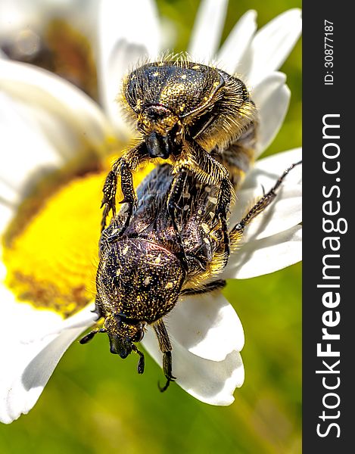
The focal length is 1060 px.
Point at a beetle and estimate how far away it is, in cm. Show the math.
Location: (160, 260)
Opposite edges: (110, 346), (298, 163)
Apparent size = √((298 - 110)² + (346 - 163)²) = 262 px
True size ≈ 1.4 cm
Depth = focal length × true size / apparent size = 1060 × 1.4 / 262 = 5.7 cm
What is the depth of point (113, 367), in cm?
7.6
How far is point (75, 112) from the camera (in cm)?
7.5
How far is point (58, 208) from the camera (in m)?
0.074
